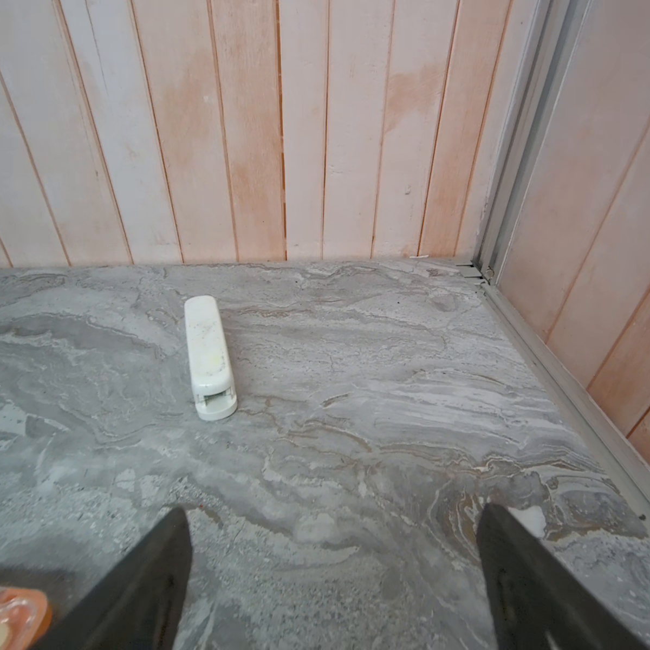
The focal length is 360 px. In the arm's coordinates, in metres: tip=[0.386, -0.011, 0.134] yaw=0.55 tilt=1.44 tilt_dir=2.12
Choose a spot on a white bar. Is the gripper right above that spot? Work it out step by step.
White bar: at (208, 360)
Going straight down, the gripper lands: below the picture
Error right in the picture ≈ -0.099 m
Error up in the picture ≈ 0.159 m
Picture right, in the arm's axes = (cos(yaw), sin(yaw)) = (cos(0.55), sin(0.55)) = (0.853, 0.523)
Picture up, in the arm's axes = (-sin(yaw), cos(yaw)) = (-0.523, 0.853)
Move = error right * picture right + error up * picture up = -0.099 * (0.853, 0.523) + 0.159 * (-0.523, 0.853) = (-0.168, 0.084) m
Goal = tip + move = (0.386, -0.011) + (-0.168, 0.084) = (0.218, 0.073) m
Length of the move = sqrt((-0.168)^2 + 0.084^2) = 0.188 m
Lined up (within 0.02 m)? 0.188 >= 0.02, so no
